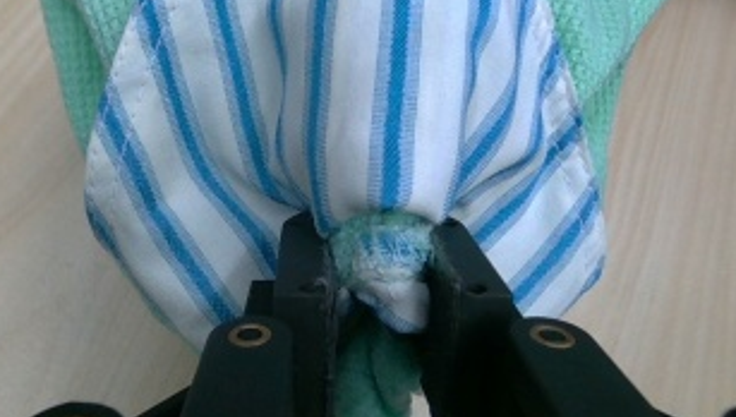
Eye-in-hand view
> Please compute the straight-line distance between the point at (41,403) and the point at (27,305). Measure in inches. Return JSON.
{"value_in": 1.2}
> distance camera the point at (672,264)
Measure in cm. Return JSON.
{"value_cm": 21.7}
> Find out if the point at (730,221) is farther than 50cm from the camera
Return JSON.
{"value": false}
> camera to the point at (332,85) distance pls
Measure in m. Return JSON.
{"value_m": 0.083}
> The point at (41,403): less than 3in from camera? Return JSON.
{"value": false}
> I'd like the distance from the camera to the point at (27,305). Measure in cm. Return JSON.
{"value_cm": 15.5}
